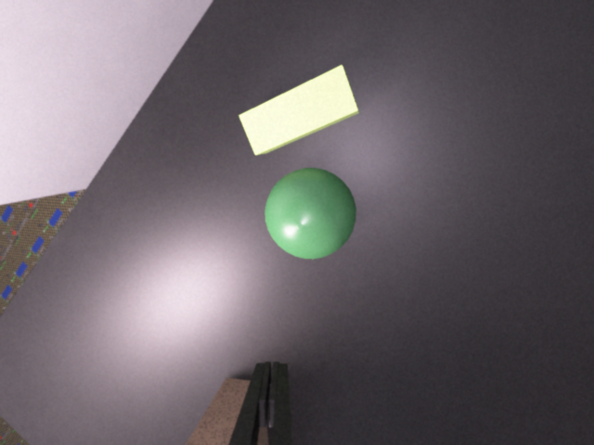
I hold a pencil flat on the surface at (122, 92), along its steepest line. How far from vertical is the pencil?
0°

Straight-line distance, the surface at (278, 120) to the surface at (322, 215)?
0.09 meters

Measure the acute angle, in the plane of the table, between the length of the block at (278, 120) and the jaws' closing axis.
23°

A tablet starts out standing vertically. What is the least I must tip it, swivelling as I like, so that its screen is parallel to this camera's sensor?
69°

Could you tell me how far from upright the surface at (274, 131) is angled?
90°

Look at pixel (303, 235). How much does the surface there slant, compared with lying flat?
12°

